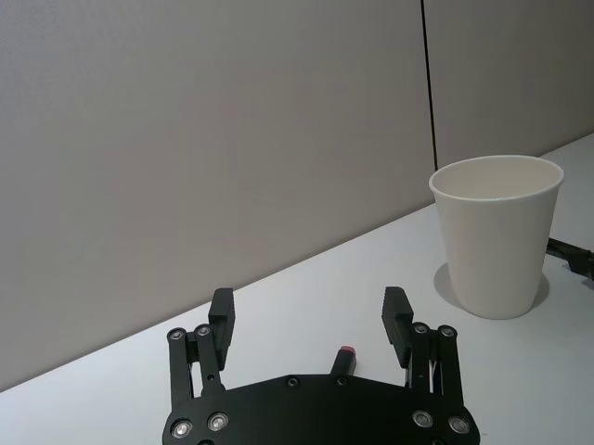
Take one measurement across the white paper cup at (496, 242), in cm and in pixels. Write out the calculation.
Physical span: about 13.1 cm
Endpoints: (496, 156), (496, 318)
Span in the image = 318 - 156 = 162 px
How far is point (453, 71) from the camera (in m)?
0.45
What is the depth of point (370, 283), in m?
0.38
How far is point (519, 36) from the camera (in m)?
0.48
